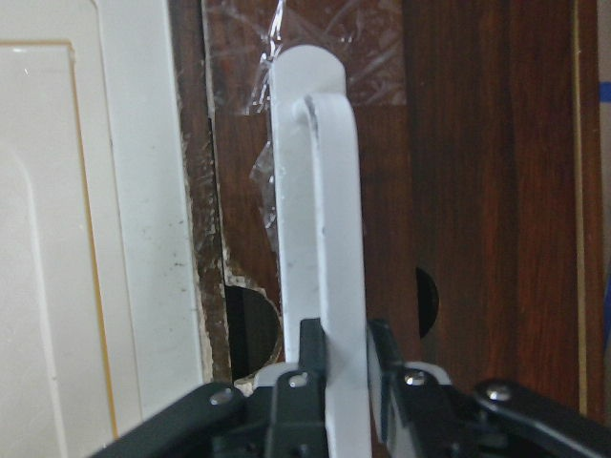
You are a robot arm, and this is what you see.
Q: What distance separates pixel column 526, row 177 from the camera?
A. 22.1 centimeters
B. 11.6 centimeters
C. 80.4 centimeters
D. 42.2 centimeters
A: A. 22.1 centimeters
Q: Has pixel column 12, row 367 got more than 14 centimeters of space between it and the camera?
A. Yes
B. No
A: A. Yes
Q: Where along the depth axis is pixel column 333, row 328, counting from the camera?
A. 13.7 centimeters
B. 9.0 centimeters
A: A. 13.7 centimeters
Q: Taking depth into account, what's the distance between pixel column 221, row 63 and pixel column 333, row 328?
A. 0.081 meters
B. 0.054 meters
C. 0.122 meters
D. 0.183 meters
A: C. 0.122 meters
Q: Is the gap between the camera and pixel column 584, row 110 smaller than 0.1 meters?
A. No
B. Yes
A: A. No
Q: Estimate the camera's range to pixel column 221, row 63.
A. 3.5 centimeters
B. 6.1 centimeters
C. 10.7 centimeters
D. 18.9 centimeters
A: D. 18.9 centimeters
